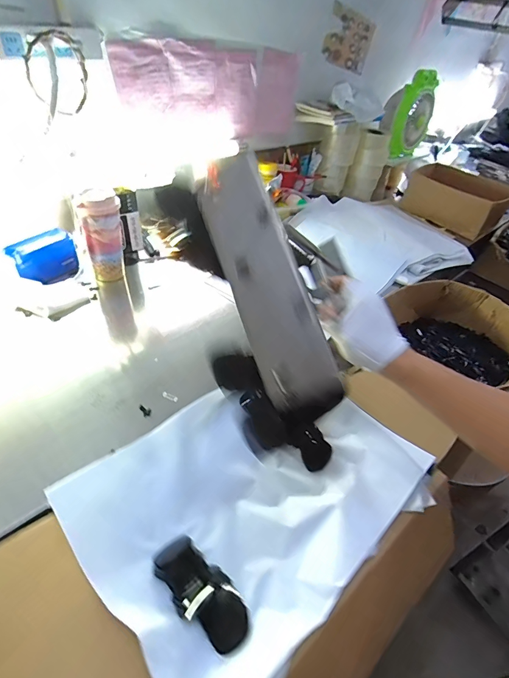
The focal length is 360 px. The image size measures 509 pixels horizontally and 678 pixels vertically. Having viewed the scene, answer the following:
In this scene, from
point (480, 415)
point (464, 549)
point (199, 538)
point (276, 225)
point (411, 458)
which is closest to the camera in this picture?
point (276, 225)

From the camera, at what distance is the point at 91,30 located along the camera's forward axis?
27.81 inches

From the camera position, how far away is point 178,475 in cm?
50.6

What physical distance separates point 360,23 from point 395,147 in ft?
1.30

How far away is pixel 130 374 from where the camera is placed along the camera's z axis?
62.0cm

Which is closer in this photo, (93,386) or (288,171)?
(93,386)

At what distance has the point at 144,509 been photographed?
469mm

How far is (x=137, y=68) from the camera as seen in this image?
0.81 metres

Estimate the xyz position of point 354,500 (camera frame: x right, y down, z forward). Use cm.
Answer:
(14.1, 22.7, 51.5)

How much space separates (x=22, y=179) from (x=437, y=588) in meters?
1.66

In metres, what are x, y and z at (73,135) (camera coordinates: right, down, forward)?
(-0.383, -0.432, 0.767)

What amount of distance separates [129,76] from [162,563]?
0.94m

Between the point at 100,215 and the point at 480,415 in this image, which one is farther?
the point at 100,215

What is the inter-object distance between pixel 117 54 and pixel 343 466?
3.071ft

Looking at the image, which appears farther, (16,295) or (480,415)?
(16,295)

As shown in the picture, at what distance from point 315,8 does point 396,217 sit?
2.192ft

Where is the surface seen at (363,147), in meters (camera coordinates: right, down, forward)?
(0.367, -0.644, 1.226)

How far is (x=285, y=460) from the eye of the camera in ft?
1.80

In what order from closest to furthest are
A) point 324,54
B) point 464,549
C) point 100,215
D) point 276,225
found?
point 276,225, point 100,215, point 324,54, point 464,549

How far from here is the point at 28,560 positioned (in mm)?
411

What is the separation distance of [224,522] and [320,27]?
1376mm

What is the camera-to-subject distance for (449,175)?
4.401 feet

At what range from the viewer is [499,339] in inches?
37.46
